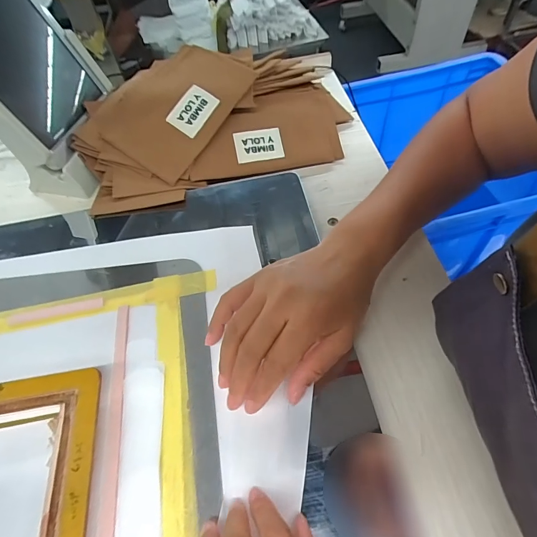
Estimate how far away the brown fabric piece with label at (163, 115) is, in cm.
45.1
